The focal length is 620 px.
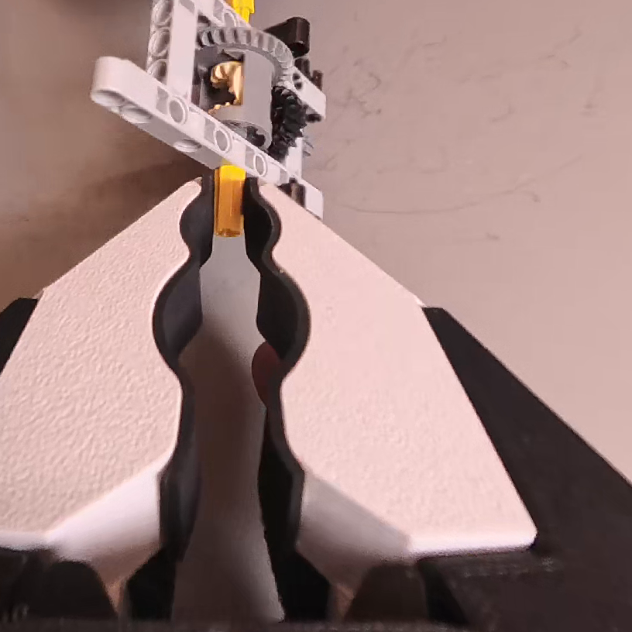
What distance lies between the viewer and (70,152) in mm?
216

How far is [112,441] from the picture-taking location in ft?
0.24

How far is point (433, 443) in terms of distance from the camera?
7.8cm

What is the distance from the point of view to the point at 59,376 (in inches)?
3.13

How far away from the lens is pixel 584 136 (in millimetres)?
194
